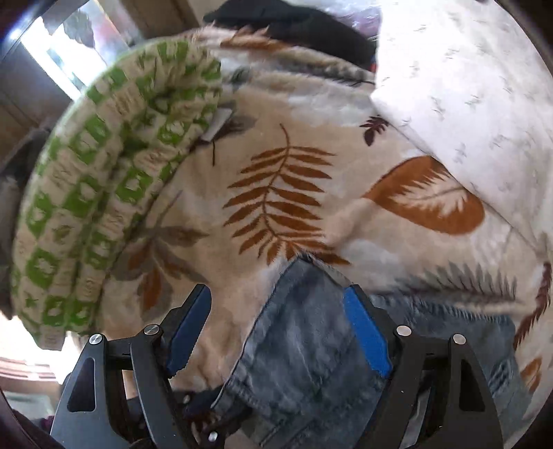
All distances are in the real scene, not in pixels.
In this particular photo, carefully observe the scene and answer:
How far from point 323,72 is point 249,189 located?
0.700 ft

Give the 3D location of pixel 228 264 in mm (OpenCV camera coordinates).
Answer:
(-43, 32, 193)

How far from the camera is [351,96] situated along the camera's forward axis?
0.233 m

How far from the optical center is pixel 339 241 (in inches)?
7.23

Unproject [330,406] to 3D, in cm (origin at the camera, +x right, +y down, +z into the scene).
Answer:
(3.9, 12.3, 10.6)

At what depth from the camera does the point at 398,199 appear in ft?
0.616

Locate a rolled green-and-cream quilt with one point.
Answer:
[86,207]

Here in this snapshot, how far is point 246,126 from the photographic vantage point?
252mm

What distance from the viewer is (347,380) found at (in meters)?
0.104

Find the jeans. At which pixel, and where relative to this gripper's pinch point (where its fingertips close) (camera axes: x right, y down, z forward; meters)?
(304, 362), offset (0.018, 0.049, -0.011)

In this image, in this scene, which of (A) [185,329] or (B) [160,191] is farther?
(B) [160,191]

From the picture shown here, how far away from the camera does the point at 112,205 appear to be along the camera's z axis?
187mm

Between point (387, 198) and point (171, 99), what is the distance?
27.4 cm

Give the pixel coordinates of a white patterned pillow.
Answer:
[466, 103]

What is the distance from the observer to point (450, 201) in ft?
0.577

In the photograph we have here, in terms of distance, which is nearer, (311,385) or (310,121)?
(311,385)

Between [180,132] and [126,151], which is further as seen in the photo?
[180,132]

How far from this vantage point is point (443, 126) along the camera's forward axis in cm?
15.5

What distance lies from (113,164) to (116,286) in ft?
0.464

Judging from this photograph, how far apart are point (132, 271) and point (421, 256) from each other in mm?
307
